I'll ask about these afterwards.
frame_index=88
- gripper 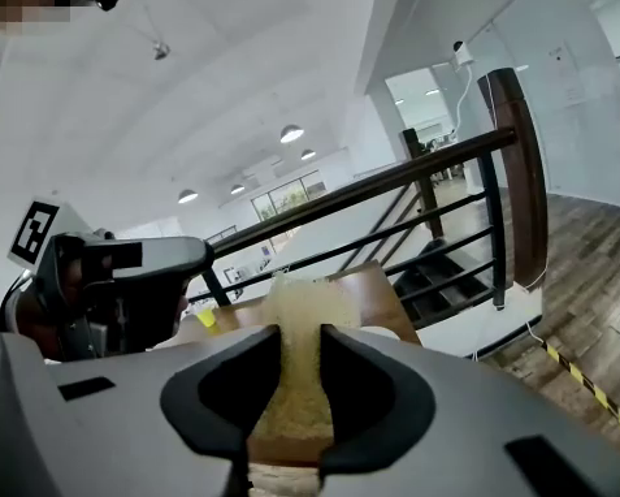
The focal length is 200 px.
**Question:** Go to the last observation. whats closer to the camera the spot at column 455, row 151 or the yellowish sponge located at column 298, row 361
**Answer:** yellowish sponge located at column 298, row 361

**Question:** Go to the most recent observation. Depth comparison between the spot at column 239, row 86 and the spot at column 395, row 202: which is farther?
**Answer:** spot at column 239, row 86

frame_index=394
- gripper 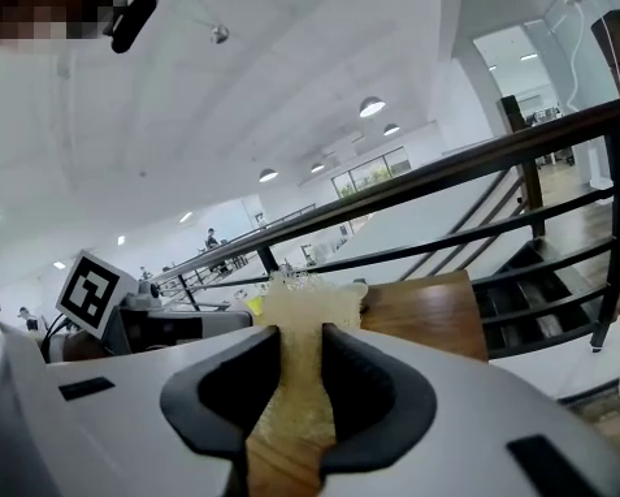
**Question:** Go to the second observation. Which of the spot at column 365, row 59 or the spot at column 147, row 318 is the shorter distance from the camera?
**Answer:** spot at column 147, row 318

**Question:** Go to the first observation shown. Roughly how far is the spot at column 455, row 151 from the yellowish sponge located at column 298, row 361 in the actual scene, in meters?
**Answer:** 0.94

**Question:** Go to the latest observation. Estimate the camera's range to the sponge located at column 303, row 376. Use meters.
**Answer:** 0.11

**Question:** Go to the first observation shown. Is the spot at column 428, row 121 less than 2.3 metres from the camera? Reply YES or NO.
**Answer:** NO

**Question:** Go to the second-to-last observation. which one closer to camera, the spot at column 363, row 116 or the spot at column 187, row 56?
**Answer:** spot at column 187, row 56

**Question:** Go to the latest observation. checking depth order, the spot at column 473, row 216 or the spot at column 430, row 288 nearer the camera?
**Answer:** spot at column 430, row 288

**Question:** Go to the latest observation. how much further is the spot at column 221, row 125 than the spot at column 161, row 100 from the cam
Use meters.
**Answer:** 1.45

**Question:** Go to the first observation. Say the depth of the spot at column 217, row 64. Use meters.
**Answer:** 2.25

